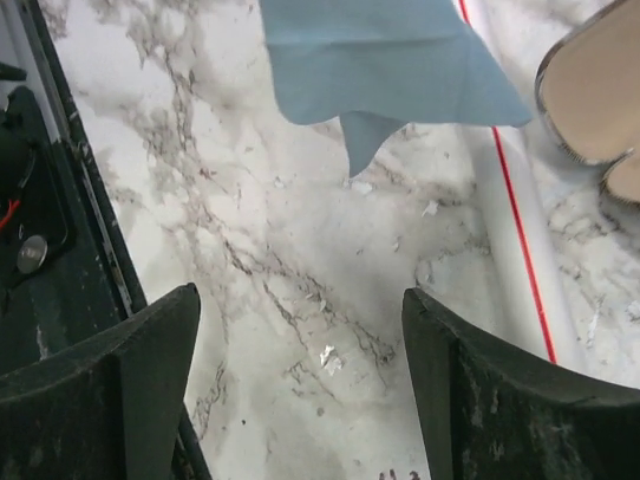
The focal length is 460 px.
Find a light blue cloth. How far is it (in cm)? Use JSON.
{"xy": [371, 46], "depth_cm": 13.9}
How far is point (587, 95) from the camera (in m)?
0.205
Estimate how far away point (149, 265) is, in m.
0.306
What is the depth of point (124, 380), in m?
0.094
